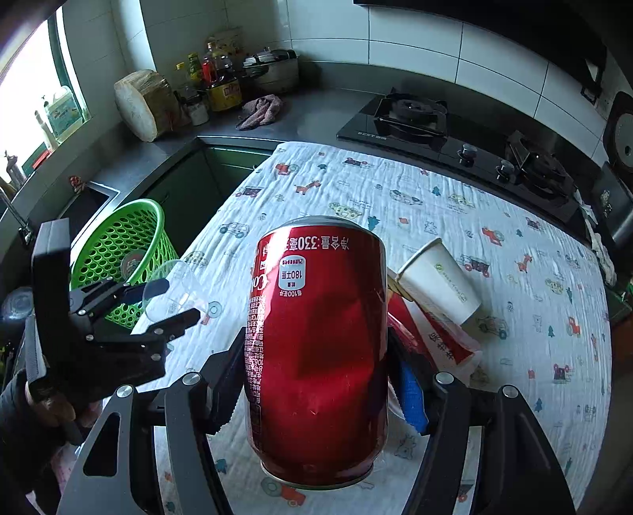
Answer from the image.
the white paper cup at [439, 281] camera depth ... 8 inches
